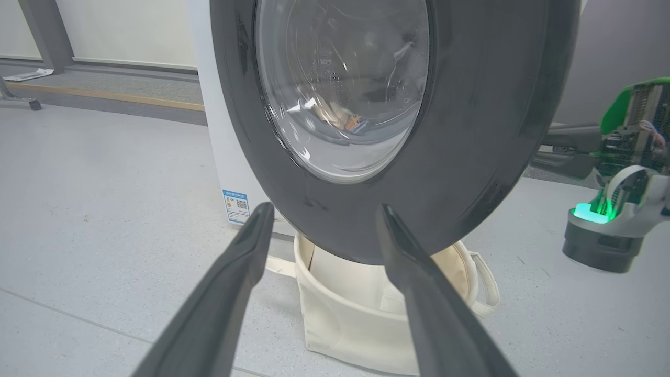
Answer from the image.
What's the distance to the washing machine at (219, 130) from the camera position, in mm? 542 millimeters or so.
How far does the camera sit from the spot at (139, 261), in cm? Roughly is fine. Looks like 64 centimeters.
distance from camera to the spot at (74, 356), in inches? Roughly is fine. The depth is 18 inches.
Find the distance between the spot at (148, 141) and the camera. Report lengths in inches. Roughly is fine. About 47 inches from the camera.
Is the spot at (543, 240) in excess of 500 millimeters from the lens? yes
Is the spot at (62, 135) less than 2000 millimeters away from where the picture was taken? yes
